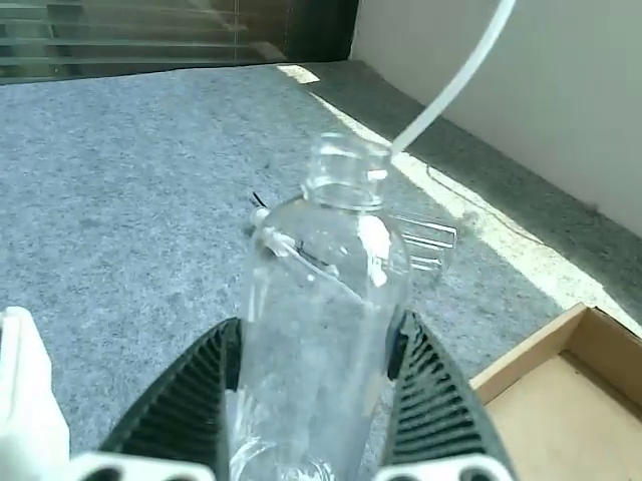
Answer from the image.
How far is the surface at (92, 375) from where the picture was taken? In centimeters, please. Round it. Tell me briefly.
It's about 25 cm away.

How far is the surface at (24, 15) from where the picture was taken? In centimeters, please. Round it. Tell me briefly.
It's about 51 cm away.

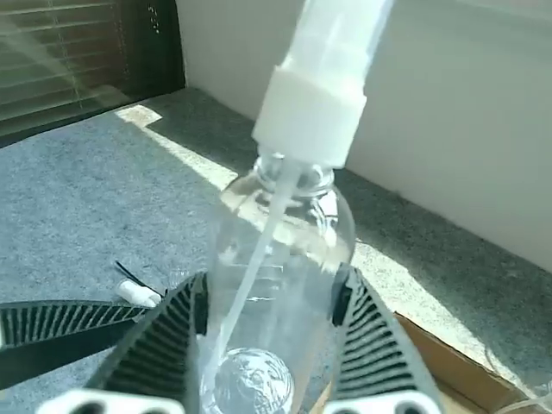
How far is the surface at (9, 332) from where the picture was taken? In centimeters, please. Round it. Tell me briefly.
It's about 14 cm away.

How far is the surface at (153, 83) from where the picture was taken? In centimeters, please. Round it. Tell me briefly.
It's about 69 cm away.

